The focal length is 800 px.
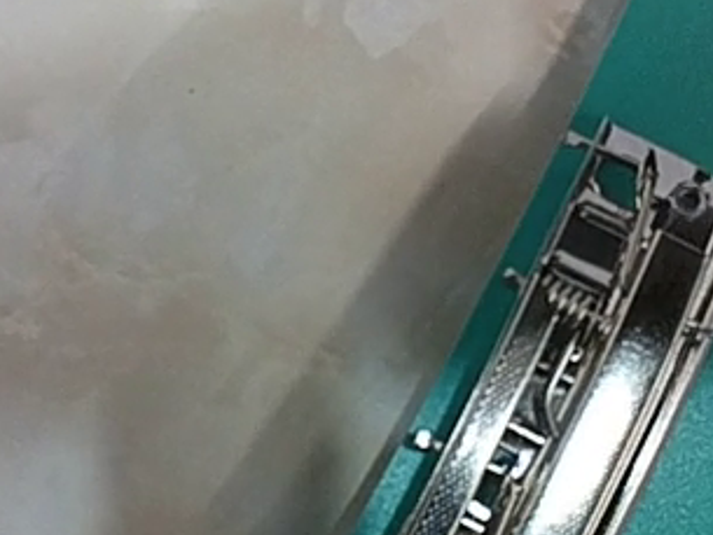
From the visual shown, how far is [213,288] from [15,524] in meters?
0.052

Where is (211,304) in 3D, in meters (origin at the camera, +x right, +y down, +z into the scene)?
(-0.023, 0.006, 0.124)

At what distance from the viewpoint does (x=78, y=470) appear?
0.396ft

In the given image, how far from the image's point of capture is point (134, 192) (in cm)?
12.6

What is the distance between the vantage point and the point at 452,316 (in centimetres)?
12.4

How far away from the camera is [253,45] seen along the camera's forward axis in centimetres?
12.9

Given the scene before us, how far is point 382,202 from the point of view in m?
0.126

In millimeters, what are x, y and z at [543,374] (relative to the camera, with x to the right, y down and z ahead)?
(28, 16, 118)

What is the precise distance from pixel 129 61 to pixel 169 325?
4.5 centimetres

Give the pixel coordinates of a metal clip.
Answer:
(573, 417)

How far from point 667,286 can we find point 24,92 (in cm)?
11.2

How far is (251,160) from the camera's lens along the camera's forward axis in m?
0.126

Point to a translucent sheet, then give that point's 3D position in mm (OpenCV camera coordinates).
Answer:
(305, 323), at (-8, 9, 124)

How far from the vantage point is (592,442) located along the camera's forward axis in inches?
4.60

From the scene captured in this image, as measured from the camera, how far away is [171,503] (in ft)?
0.394

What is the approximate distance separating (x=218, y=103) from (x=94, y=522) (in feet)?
0.233
